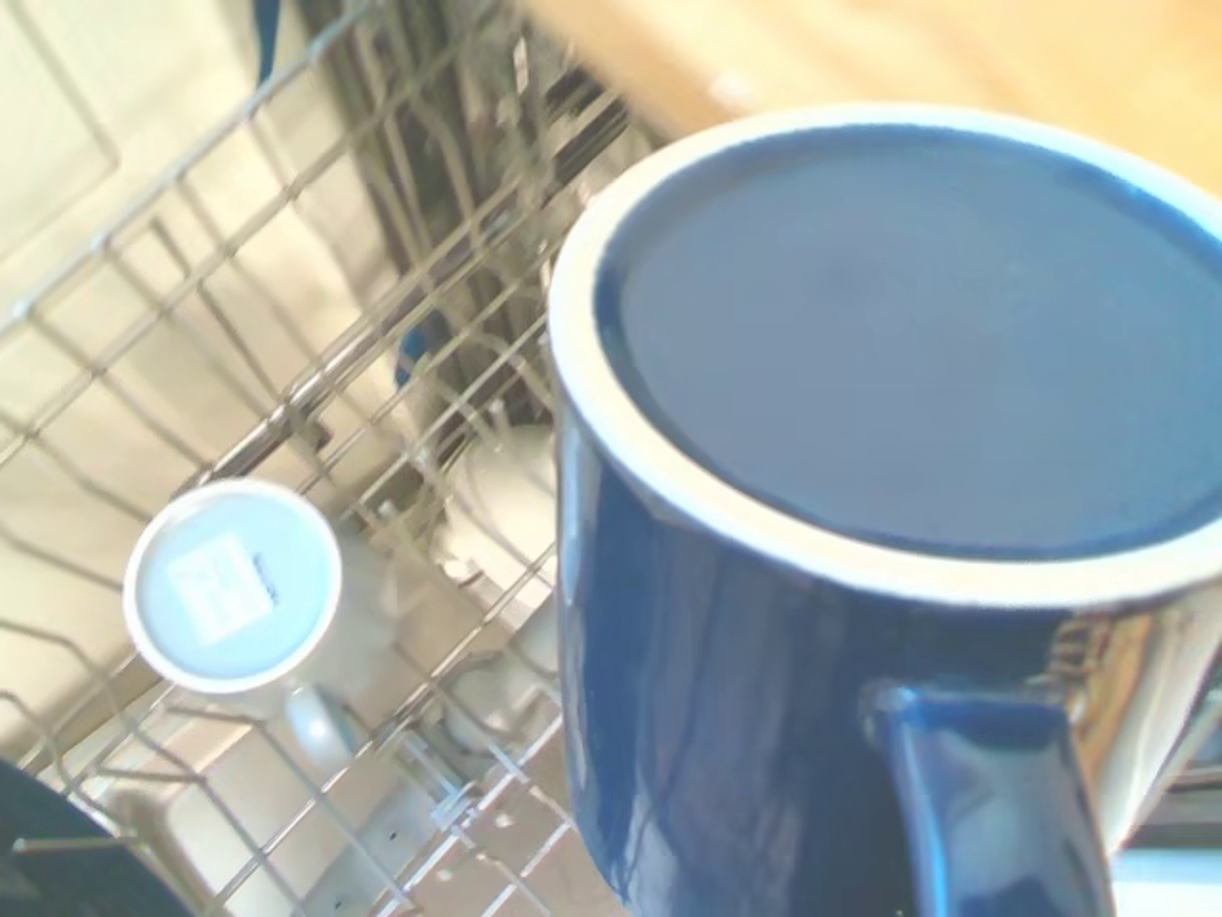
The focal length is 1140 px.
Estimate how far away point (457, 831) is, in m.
0.47
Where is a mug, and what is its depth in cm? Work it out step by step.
Position in the image: (256, 606)
Edges: (218, 697), (322, 517)
Size in pixels = sqrt((322 - 218)^2 + (697 - 517)^2) = 208 px
Actual size ≈ 7.4 cm
Depth = focal length * actual size / size in pixels = 1140 * 7.4 / 208 = 40.6 cm
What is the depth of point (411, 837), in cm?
47.4
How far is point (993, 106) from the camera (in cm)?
24.6
